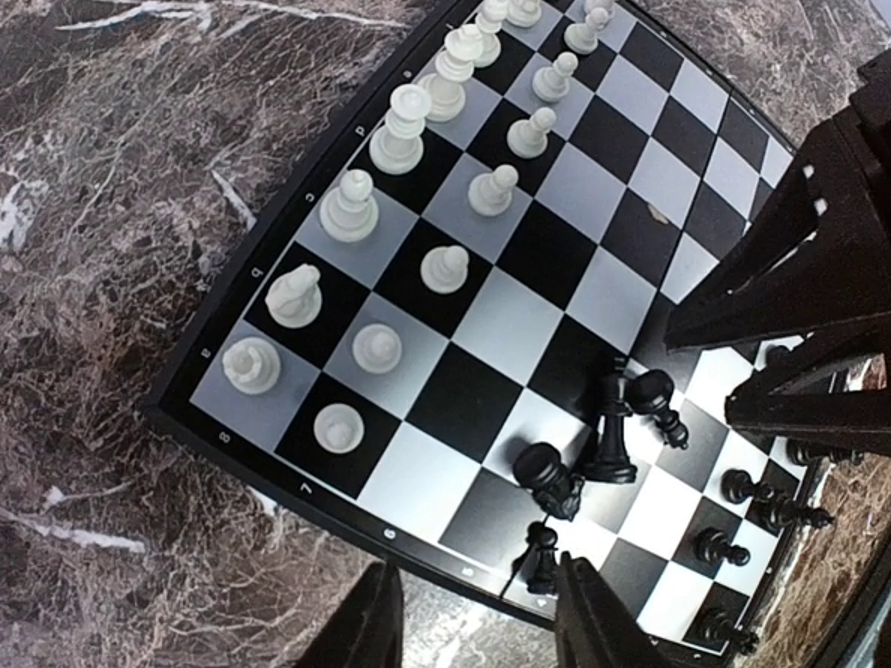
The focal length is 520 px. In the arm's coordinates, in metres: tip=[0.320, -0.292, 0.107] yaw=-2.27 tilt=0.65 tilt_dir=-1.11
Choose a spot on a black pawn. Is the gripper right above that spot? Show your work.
Black pawn: pixel (714, 548)
Going straight down, the gripper lands at: (411, 508)
Error right in the picture ~ 0.130 m
Error up in the picture ~ -0.033 m
Picture right, in the arm's axes = (cos(yaw), sin(yaw)) = (cos(-2.27), sin(-2.27)) = (-0.644, -0.765)
Picture up, in the arm's axes = (-sin(yaw), cos(yaw)) = (0.765, -0.644)
Move = error right * picture right + error up * picture up = 0.130 * (-0.644, -0.765) + (-0.033) * (0.765, -0.644) = (-0.109, -0.078) m
New position = tip + move = (0.320, -0.292) + (-0.109, -0.078) = (0.211, -0.370) m
Distance to move = sqrt((-0.109)**2 + (-0.078)**2) = 0.134 m
Lined up (within 0.02 m)? 0.134 >= 0.02, so no
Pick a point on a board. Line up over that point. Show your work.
Board: pixel (654, 173)
Going straight down, the gripper lands at: (411, 508)
Error right in the picture ~ 0.105 m
Error up in the picture ~ 0.131 m
Picture right, in the arm's axes = (cos(yaw), sin(yaw)) = (cos(-2.27), sin(-2.27)) = (-0.644, -0.765)
Picture up, in the arm's axes = (-sin(yaw), cos(yaw)) = (0.765, -0.644)
Move = error right * picture right + error up * picture up = 0.105 * (-0.644, -0.765) + 0.131 * (0.765, -0.644) = (0.033, -0.165) m
New position = tip + move = (0.320, -0.292) + (0.033, -0.165) = (0.353, -0.457) m
Distance to move = sqrt(0.033**2 + (-0.165)**2) = 0.168 m
Lined up already (within 0.02 m)? 0.168 >= 0.02, so no
